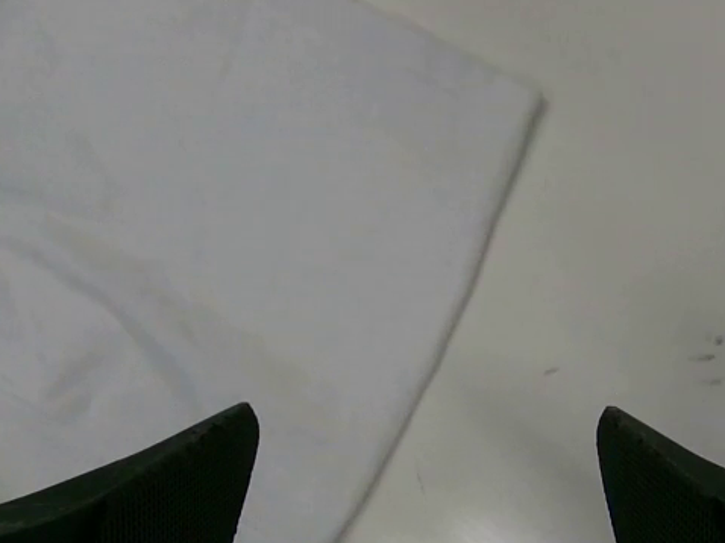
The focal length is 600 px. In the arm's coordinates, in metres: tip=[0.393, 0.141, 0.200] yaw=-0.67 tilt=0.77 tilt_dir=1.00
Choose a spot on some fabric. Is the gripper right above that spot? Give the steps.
Fabric: pixel (228, 193)
Spot straight below the gripper: (471, 340)
Offset right in the picture: about -0.137 m
Offset up in the picture: about 0.081 m
Picture right, in the arm's axes = (cos(yaw), sin(yaw)) = (cos(-0.67), sin(-0.67)) = (0.784, -0.621)
Picture up, in the arm's axes = (-sin(yaw), cos(yaw)) = (0.621, 0.784)
Move = offset right * picture right + offset up * picture up = -0.137 * (0.784, -0.621) + 0.081 * (0.621, 0.784) = (-0.057, 0.149) m
Goal = tip + move = (0.393, 0.141) + (-0.057, 0.149) = (0.336, 0.290) m
Length of the move = sqrt((-0.057)^2 + 0.149^2) = 0.160 m
Lined up (within 0.02 m)? 0.160 >= 0.02, so no
